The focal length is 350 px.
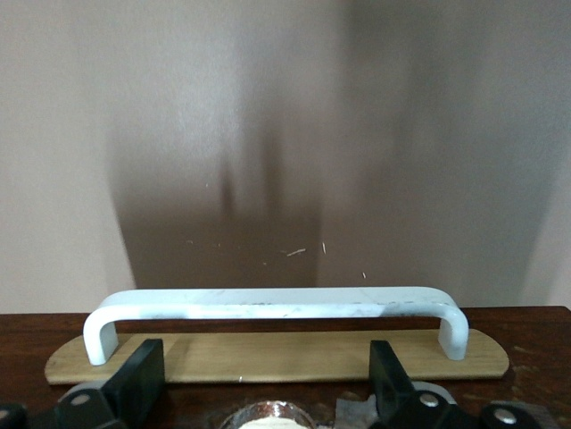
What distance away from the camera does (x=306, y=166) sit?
10.69 inches

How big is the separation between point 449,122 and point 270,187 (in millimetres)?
144

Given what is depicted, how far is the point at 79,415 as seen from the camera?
99 millimetres

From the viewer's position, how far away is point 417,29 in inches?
9.11

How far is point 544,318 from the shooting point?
20.3 cm

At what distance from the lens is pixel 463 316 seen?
0.158 meters

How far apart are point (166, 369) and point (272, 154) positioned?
16.7cm

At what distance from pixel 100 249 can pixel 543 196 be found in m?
0.378

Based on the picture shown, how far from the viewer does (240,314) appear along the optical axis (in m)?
0.151

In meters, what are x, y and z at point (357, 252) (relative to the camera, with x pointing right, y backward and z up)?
(0.060, -0.303, -0.030)

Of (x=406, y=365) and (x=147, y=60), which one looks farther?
(x=147, y=60)

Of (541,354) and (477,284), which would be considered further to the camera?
(477,284)

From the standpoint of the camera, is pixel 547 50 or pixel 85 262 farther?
pixel 85 262

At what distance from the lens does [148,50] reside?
23.7 centimetres

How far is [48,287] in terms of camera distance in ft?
1.048

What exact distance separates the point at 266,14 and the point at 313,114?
7.3 centimetres

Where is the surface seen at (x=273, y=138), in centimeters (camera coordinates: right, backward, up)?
(-1.1, -26.3, 6.0)
